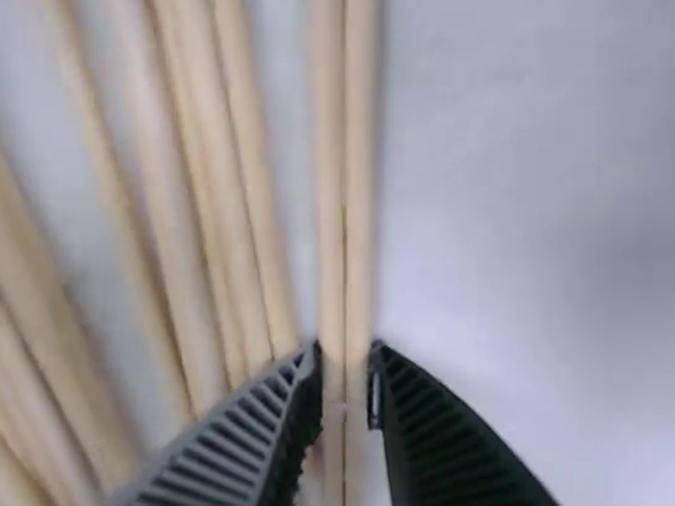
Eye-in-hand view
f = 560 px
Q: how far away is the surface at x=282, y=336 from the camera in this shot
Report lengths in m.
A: approx. 0.153 m
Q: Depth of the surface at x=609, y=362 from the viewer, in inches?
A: approx. 5.2 in
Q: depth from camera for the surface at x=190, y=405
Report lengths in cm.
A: approx. 16.3 cm
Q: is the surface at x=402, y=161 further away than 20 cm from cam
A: no
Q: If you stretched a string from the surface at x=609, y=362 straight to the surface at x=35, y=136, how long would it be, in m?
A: approx. 0.146 m
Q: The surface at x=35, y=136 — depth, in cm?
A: approx. 13.3 cm
